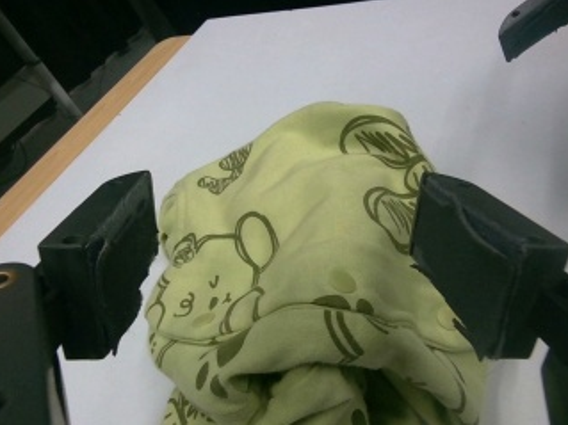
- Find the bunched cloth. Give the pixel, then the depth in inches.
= (300, 292), 5 inches
